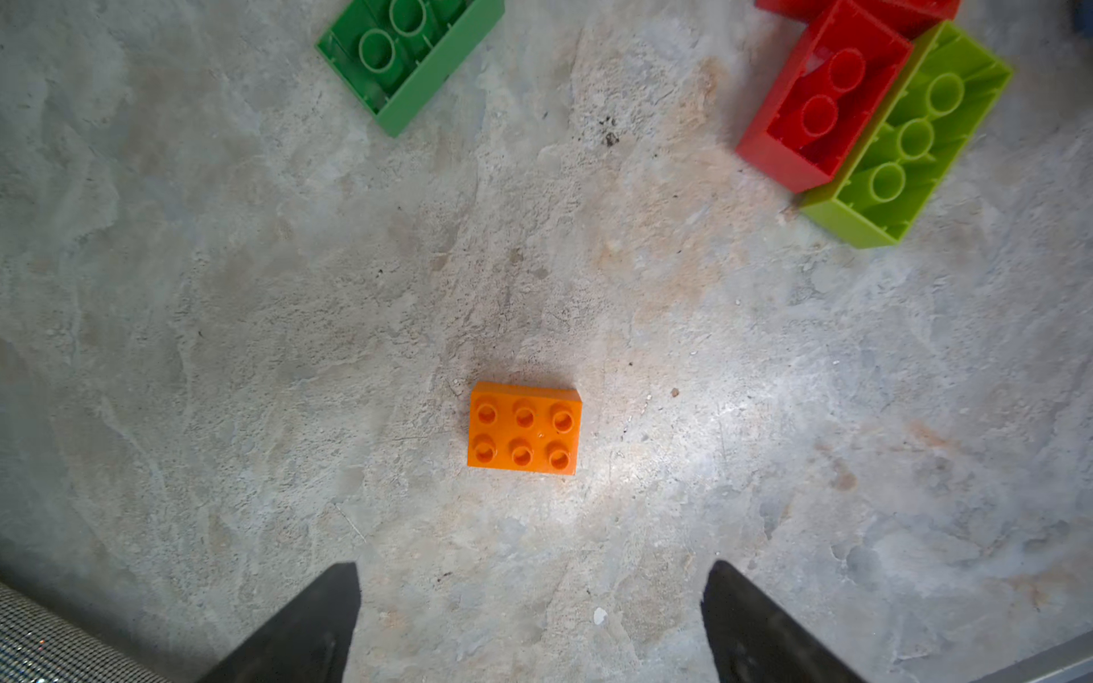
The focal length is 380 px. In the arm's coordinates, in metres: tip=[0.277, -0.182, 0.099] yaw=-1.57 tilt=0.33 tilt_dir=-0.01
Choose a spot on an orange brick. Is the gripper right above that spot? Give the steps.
Orange brick: at (525, 423)
Spot straight below the gripper: (531, 459)
Error right in the image ≈ -0.003 m
Error up in the image ≈ 0.015 m
Image right, in the arm's axes = (cos(yaw), sin(yaw)) = (cos(-1.57), sin(-1.57)) = (0.001, -1.000)
Image up, in the arm's axes = (-sin(yaw), cos(yaw)) = (1.000, 0.001)
Move = error right · image right + error up · image up = -0.003 · (0.001, -1.000) + 0.015 · (1.000, 0.001) = (0.015, 0.003) m
Target = tip + move = (0.277, -0.182) + (0.015, 0.003) = (0.292, -0.179) m
Length of the move = √(0.015² + 0.003²) = 0.015 m
Lined up (within 0.02 m)? 0.015 < 0.02, so yes
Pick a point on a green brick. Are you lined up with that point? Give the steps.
Green brick: at (950, 83)
Spot straight below the gripper: (531, 459)
Error right in the image ≈ 0.154 m
Error up in the image ≈ 0.136 m
Image right, in the arm's axes = (cos(yaw), sin(yaw)) = (cos(-1.57), sin(-1.57)) = (0.001, -1.000)
Image up, in the arm's axes = (-sin(yaw), cos(yaw)) = (1.000, 0.001)
Move = error right · image right + error up · image up = 0.154 · (0.001, -1.000) + 0.136 · (1.000, 0.001) = (0.136, -0.154) m
Target = tip + move = (0.277, -0.182) + (0.136, -0.154) = (0.413, -0.336) m
Length of the move = √(0.136² + (-0.154)²) = 0.205 m
Lined up (within 0.02 m)? 0.205 ≥ 0.02, so no
